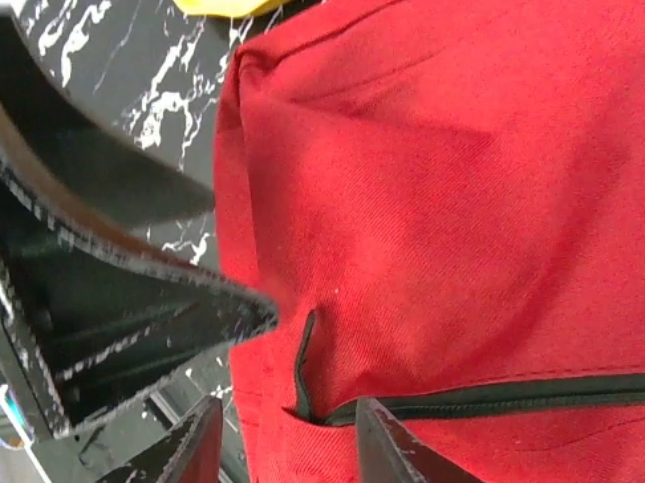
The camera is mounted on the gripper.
- Could you work out the distance between the spot at (473,163) and the spot at (539,423)? I need it in inches.
- 4.3 in
- Could you work out the distance between the spot at (187,356) and the spot at (177,129)? I need it in inches.
- 9.8 in
- Could you work out the distance between the spot at (503,153) and the spot at (311,80)? I need it in inches.
- 4.2 in
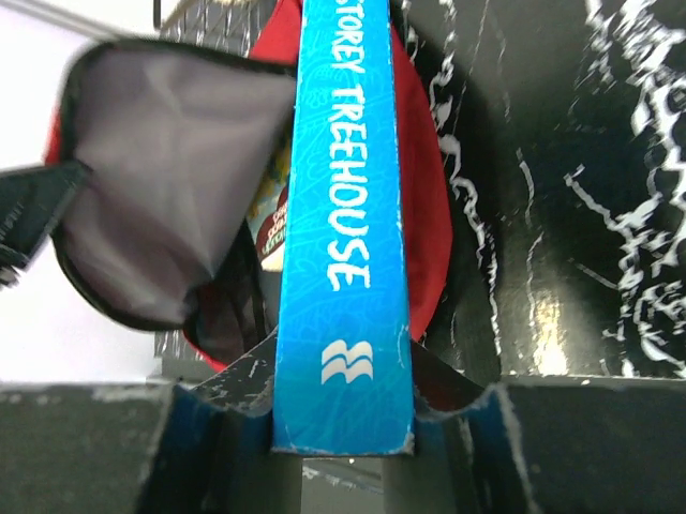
- Could you work out the distance between the spot at (602,447) and the spot at (80,324)? I need it in inches.
- 35.6 in
- Could you work out the distance between the spot at (523,20) and the spot at (278,410)? I need it in inches.
- 12.4 in
- Could you work out the distance between the spot at (580,236) and the spot at (433,271)? I need it in inches.
- 3.8 in
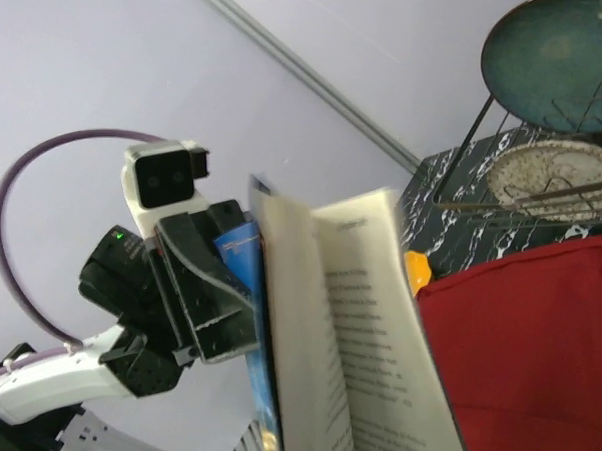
- Could you work out the distance between the spot at (136,63) and the spot at (51,60)? I need it in inches.
- 5.4 in
- Could you work out the distance between the spot at (125,79) and the spot at (61,45)? I need it in inches.
- 4.4 in
- Could you work out the distance between the spot at (143,45) and the spot at (206,91)? I need it in inches.
- 5.3 in
